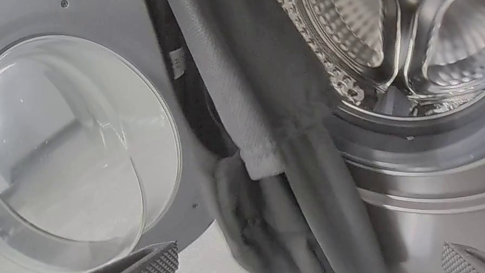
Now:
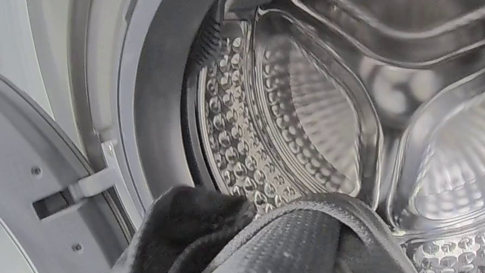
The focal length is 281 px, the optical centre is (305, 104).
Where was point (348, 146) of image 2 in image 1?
[373, 25]
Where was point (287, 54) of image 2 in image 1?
out of view
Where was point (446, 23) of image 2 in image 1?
out of view
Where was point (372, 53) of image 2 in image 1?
out of view
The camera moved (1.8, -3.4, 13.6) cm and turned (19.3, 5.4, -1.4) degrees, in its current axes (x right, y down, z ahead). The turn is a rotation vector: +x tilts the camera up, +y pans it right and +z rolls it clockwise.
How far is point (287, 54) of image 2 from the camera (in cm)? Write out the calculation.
Match in image 1: out of view, so can't triangulate
Estimated depth ≈ 45.8 cm
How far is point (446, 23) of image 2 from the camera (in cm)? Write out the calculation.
Match in image 1: out of view, so can't triangulate
Estimated depth ≈ 33.6 cm
